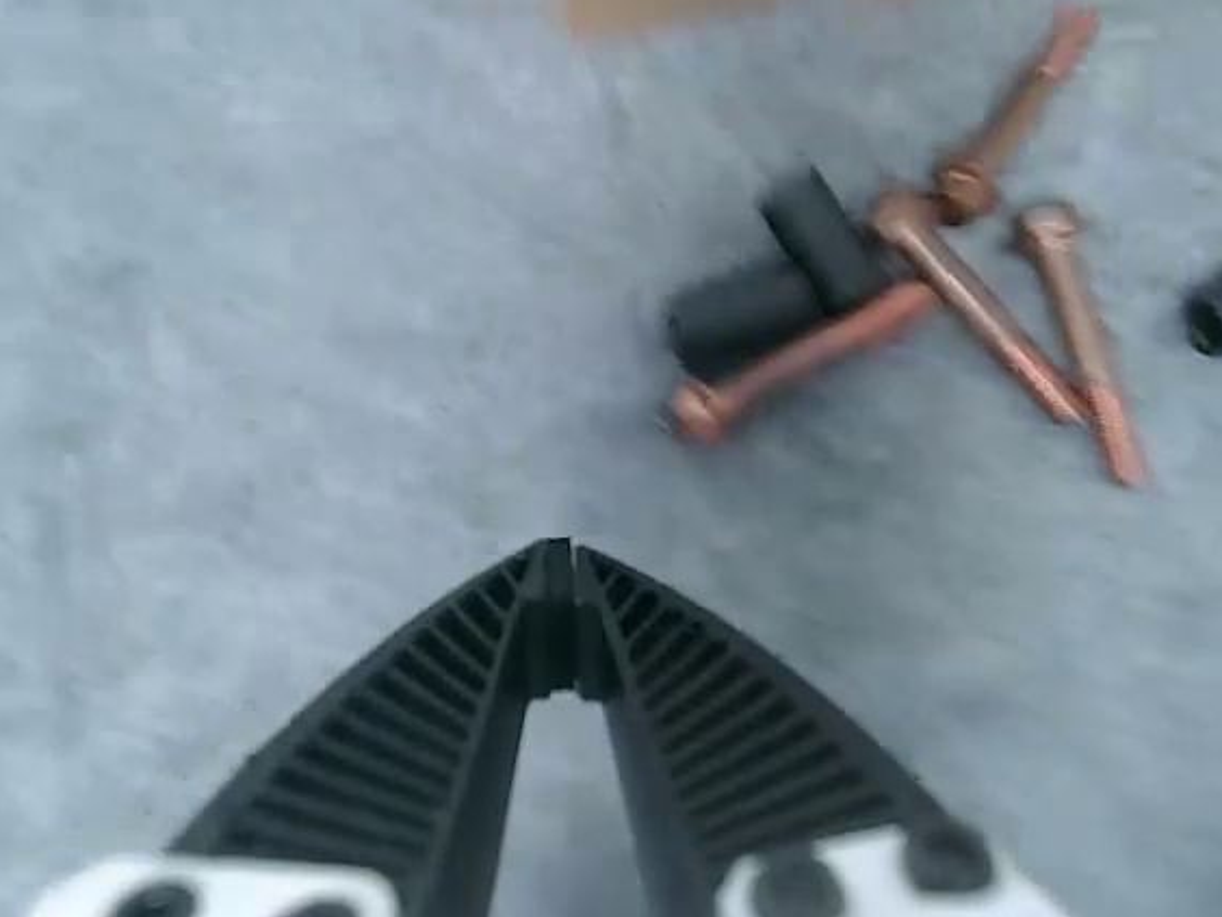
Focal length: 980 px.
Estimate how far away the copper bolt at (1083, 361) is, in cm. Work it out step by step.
Actual size ≈ 7.1 cm
Opposite edges: (1042, 207), (1115, 477)
Size in pixels = √((1115 − 1042)² + (477 − 207)²) = 280 px
Distance = focal length × actual size ÷ size in pixels = 980 × 7.1 ÷ 280 = 24.9 cm
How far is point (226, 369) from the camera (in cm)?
24.1
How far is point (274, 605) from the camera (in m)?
0.234
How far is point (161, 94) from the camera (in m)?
0.252
